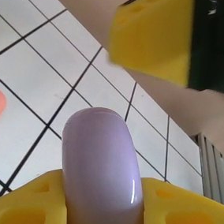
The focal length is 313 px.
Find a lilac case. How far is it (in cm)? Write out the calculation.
Location: (97, 155)
Edges: (65, 190), (140, 184)
Span in pixels = sqrt((140 - 65)^2 + (190 - 184)^2) = 75 px
Real span ≈ 1.8 cm
Distance from the camera = focal length * real span / span in pixels = 313 * 1.8 / 75 = 7.5 cm
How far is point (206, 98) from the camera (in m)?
0.696
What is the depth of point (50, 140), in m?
0.349
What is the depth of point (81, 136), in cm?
8.0
